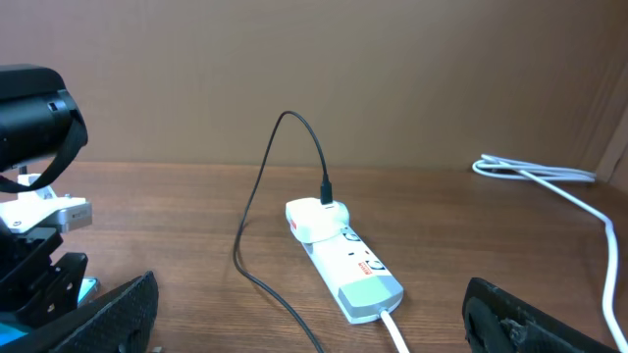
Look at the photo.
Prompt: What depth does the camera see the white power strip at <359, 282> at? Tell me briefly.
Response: Looks like 32 cm.

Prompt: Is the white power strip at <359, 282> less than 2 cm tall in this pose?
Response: no

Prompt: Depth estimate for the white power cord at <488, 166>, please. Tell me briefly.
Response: Estimated at 63 cm.

